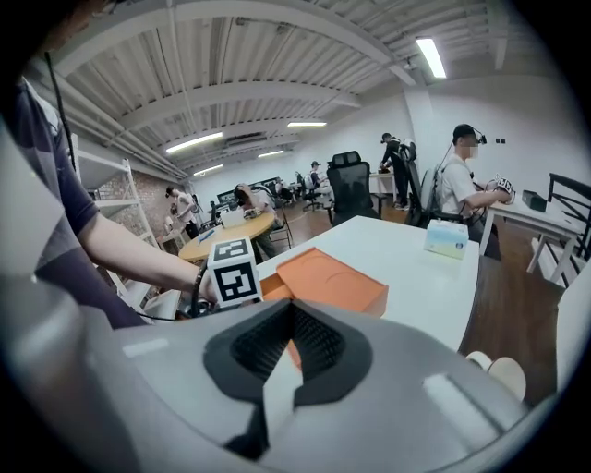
Tell me the distance from the camera to the surface at (300, 260). Report lengths in cm.
Answer:
The depth at the surface at (300, 260) is 39.5 cm.
Distance of the surface at (366, 199) from the lens (cm)?
Answer:
In camera coordinates, the surface at (366, 199) has a depth of 148.5 cm.
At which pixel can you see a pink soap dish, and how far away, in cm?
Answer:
There isn't a pink soap dish in this view.
